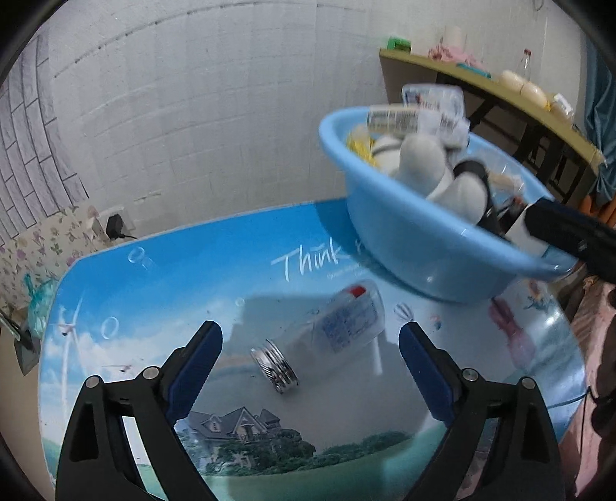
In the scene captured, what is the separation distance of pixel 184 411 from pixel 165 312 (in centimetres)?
11.6

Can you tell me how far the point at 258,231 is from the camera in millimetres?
217

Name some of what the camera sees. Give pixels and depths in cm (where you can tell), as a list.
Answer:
- clear glass jar [327, 339]
- printed table [173, 270]: 18.4 cm

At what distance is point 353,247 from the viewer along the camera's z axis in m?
0.209

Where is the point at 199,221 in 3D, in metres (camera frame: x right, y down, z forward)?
(-0.352, -0.117, 0.692)

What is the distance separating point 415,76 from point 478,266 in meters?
0.748

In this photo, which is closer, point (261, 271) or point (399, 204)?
point (399, 204)

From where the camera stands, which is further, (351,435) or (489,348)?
(489,348)

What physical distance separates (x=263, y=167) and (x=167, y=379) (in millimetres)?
655

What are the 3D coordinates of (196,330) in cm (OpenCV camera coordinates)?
(-8.1, 5.2, 15.1)

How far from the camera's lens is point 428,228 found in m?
0.094

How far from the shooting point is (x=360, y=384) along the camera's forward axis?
0.131 meters

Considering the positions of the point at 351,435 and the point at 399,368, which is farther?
the point at 399,368

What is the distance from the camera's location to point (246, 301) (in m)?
0.169

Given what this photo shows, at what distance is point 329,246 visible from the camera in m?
0.208

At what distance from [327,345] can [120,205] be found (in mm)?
730

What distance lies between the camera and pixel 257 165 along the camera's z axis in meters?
0.628

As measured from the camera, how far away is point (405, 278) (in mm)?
165
